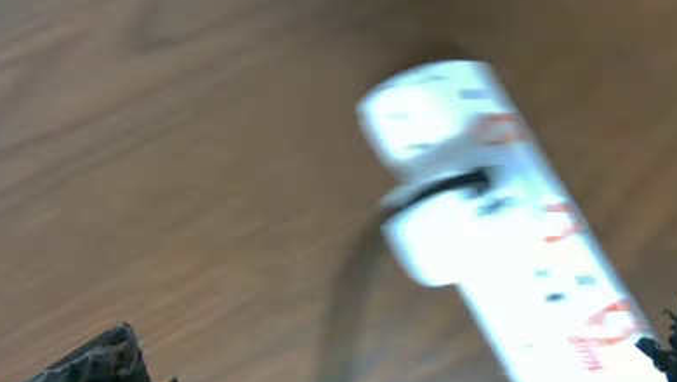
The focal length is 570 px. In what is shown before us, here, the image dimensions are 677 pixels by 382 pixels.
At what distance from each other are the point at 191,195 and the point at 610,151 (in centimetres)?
24.1

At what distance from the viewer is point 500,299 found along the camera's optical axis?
0.276 meters

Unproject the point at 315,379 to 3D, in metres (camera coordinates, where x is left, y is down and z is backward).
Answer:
(0.012, 0.102, -0.315)

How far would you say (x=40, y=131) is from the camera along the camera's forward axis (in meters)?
0.378

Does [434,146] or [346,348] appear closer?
[434,146]

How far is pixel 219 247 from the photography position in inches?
13.31

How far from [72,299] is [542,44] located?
0.316 m

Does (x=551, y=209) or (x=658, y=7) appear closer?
(x=551, y=209)

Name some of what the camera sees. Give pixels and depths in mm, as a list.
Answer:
- black plug (436, 186): 264 mm

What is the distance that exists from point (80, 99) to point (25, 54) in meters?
0.057

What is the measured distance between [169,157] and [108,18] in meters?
0.108

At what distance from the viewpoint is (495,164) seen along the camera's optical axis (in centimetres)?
27.5

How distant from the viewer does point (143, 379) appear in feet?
0.333

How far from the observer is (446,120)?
284 millimetres

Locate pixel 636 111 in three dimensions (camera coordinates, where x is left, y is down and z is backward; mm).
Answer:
(-162, -43, -291)

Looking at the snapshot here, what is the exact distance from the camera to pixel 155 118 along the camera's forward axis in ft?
1.180

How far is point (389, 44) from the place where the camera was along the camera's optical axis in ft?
1.082
